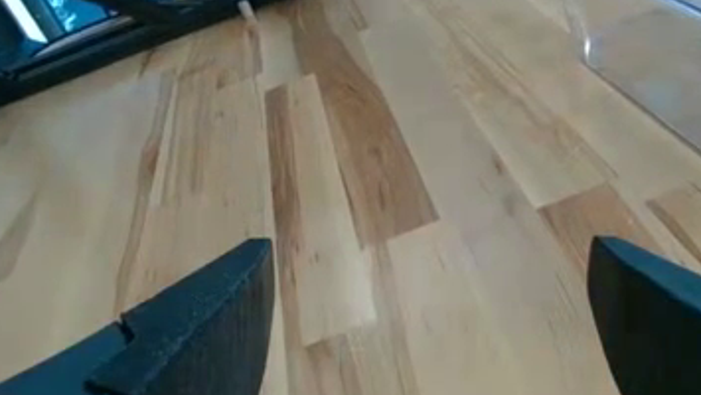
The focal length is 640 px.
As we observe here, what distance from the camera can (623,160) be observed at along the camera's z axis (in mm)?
315

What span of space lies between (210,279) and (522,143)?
292mm

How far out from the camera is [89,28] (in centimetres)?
77.9

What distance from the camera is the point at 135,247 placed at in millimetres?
405

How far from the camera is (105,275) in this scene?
0.392m

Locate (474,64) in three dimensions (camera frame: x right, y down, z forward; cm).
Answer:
(8.8, -9.4, 44.2)

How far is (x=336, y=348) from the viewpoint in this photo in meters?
0.286

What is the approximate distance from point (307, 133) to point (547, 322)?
235 millimetres

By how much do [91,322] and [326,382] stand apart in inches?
6.20

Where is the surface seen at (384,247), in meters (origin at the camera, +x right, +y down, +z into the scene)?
(0.017, 0.025, 0.326)

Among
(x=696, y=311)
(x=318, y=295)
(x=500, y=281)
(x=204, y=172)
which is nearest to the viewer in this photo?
(x=696, y=311)

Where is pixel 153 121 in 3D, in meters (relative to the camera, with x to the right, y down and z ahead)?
(-0.168, -0.065, 0.552)

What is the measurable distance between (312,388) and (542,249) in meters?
0.117

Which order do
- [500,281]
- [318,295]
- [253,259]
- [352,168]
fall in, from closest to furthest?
1. [253,259]
2. [500,281]
3. [318,295]
4. [352,168]

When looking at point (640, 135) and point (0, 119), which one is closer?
point (640, 135)

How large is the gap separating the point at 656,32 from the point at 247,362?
1.279 feet

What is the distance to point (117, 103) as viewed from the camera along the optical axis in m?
0.608

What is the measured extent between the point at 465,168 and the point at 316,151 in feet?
0.361

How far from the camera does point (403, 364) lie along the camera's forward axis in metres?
0.267

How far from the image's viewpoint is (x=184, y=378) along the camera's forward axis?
71mm

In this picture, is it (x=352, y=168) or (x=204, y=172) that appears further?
(x=204, y=172)

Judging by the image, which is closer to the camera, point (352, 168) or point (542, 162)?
point (542, 162)

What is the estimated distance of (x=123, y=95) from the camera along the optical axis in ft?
2.047
